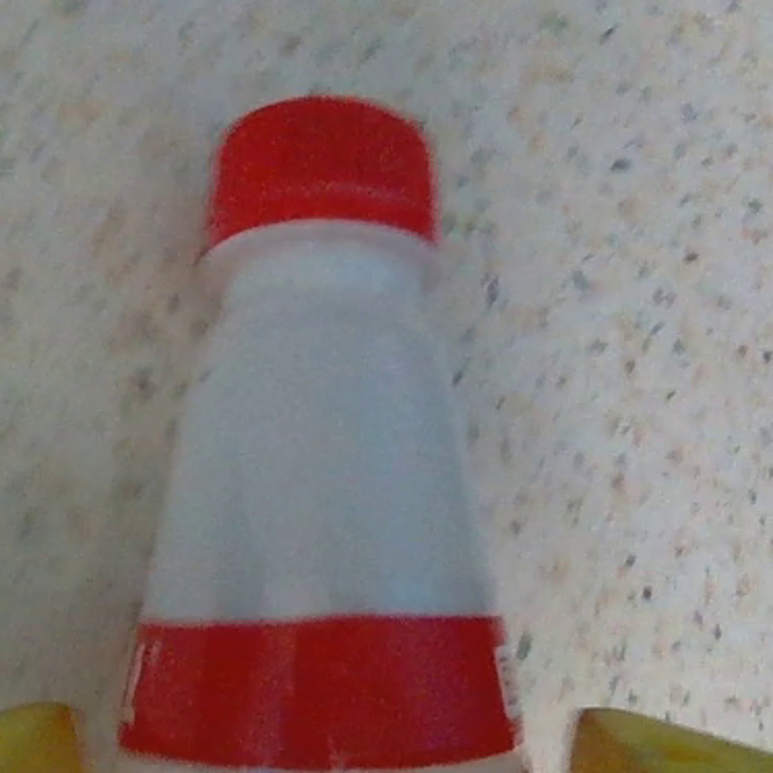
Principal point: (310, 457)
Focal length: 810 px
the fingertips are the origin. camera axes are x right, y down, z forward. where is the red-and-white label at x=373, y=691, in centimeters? [0.5, -1.1, -1.4]
